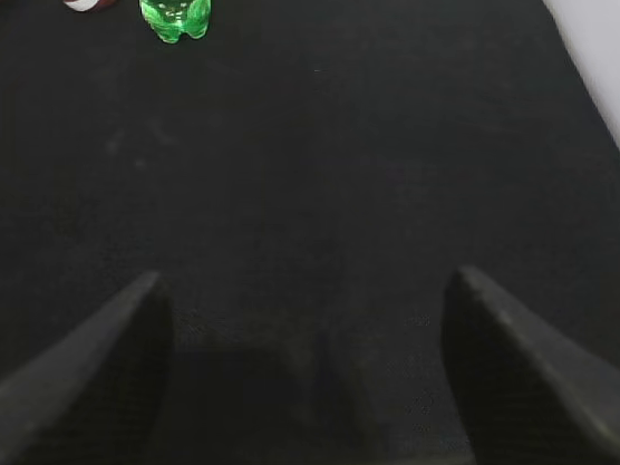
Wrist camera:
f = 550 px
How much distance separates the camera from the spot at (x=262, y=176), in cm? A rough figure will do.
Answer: 37 cm
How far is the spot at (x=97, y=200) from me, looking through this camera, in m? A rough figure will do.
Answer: 0.36 m
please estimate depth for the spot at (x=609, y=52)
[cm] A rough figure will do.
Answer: 42 cm
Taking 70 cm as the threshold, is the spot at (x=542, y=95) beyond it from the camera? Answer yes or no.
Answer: no
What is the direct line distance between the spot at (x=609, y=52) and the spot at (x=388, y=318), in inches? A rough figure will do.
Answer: 11 in
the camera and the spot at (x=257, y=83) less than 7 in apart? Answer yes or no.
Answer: no
